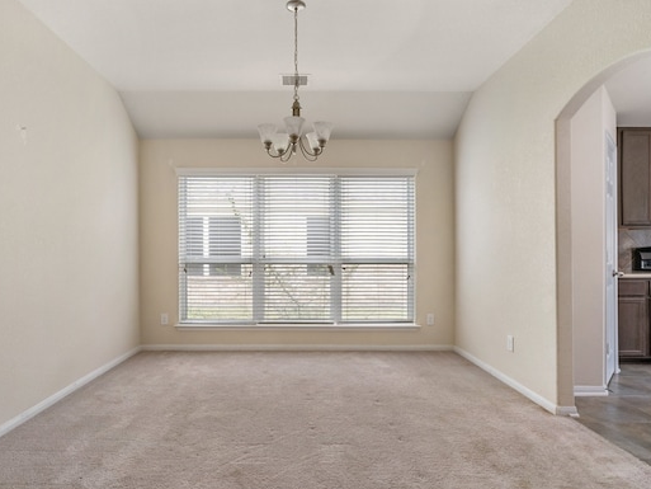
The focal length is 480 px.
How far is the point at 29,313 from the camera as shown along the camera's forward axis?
3119 millimetres

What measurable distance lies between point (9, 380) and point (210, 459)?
1430 mm

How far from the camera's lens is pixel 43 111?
3.33m

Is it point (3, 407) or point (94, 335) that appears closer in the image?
point (3, 407)

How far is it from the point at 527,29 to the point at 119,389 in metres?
4.14

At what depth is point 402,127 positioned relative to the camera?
5.41 m

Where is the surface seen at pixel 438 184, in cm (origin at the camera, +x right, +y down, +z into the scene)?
(128, -68, 559)

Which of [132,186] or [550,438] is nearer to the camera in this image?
[550,438]

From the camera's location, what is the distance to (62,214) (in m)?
3.58

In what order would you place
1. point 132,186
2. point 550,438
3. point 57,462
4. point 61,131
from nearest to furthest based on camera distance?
point 57,462 < point 550,438 < point 61,131 < point 132,186

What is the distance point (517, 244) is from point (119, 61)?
362 cm

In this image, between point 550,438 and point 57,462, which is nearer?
point 57,462

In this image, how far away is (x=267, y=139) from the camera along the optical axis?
3.55 metres

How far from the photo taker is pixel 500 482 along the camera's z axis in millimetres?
2360

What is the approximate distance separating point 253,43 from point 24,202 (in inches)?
79.6

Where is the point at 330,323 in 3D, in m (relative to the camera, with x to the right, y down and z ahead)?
(0.05, 0.90, 5.49)

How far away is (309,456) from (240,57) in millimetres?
3105

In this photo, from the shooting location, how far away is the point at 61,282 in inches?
140

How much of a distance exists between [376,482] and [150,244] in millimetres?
3923

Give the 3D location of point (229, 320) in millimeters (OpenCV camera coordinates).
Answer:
(-1103, 868, 5430)

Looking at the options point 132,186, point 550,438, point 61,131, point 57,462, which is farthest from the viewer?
point 132,186

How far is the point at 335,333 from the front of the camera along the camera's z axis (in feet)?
17.9

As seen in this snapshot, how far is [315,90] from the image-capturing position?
487 cm
